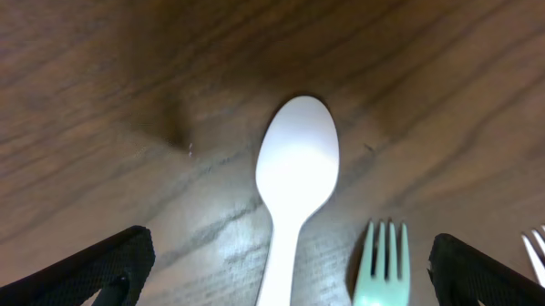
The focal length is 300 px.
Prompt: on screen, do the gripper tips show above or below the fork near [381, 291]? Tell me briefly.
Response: The gripper tips appear above the fork near [381, 291] in the photo.

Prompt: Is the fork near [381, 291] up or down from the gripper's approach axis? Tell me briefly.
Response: Shift down.

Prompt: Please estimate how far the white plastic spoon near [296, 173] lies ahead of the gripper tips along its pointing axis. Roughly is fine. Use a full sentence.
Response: The fingertips would draw level with the white plastic spoon near [296, 173] after a forward move of 3 cm.

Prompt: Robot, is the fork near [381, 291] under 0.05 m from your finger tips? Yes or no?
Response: No

